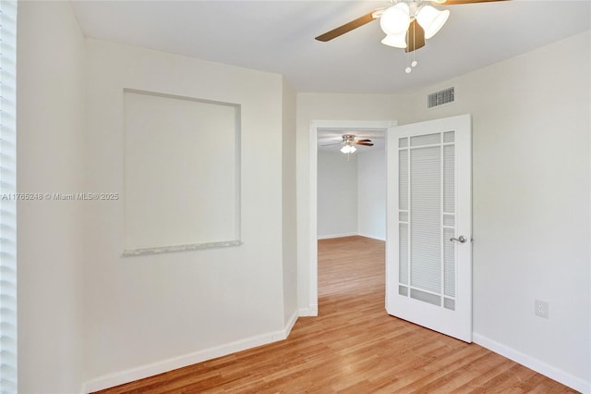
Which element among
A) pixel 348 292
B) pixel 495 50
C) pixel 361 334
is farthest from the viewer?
pixel 348 292

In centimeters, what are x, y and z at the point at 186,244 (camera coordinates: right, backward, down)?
(-94, -244, 41)

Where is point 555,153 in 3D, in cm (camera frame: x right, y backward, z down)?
(204, -222, -34)

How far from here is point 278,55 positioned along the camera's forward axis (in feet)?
7.74

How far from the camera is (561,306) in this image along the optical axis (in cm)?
219

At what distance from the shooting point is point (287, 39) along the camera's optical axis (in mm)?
2102

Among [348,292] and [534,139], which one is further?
[348,292]

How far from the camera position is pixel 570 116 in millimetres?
2146

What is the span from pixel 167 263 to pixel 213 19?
1838mm

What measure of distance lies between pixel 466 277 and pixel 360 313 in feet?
4.13

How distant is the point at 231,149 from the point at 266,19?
1145 mm

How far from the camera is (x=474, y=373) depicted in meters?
2.27

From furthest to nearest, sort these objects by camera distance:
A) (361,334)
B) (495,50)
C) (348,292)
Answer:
1. (348,292)
2. (361,334)
3. (495,50)

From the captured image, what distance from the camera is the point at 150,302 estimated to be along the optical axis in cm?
226

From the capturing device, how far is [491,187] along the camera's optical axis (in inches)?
103

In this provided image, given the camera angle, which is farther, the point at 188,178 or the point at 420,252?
the point at 420,252

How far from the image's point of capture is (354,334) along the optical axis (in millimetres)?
2910

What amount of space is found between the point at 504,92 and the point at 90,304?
12.4 feet

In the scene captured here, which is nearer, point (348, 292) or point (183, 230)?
point (183, 230)

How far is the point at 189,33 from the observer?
2029 millimetres

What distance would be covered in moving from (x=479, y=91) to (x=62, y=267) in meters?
3.53

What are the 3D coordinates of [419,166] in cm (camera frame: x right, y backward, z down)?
(136, -311, -34)

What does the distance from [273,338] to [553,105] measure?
3.11m
